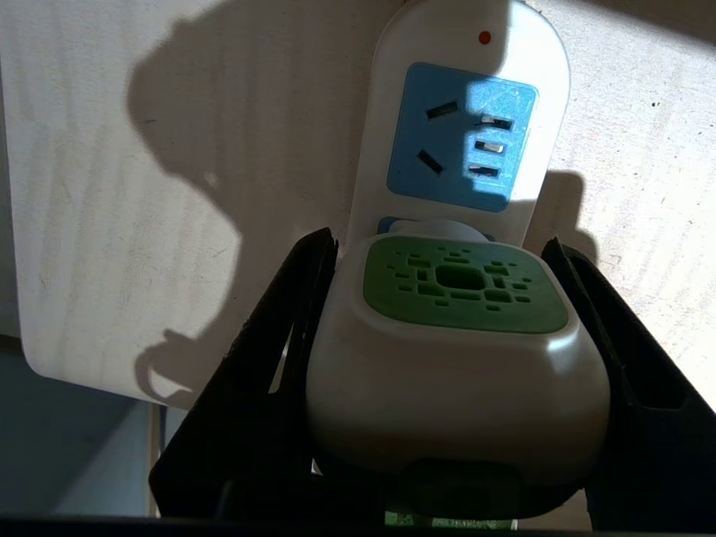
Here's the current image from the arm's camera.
| the power strip seen at (456, 60) z distance from camera | 4.6 inches |
| the surface at (438, 217) camera range | 5.2 inches |
| the surface at (647, 414)-the surface at (45, 354) closer to camera | The surface at (647, 414) |
| the surface at (364, 365) depth | 3.0 inches |
| distance the power strip seen at (456, 60) to the surface at (456, 262) | 2.2 inches |
| the surface at (456, 262) range from camera | 3.6 inches |
| depth at the surface at (676, 236) | 6.2 inches |
| distance camera to the surface at (168, 381) | 8.8 inches |
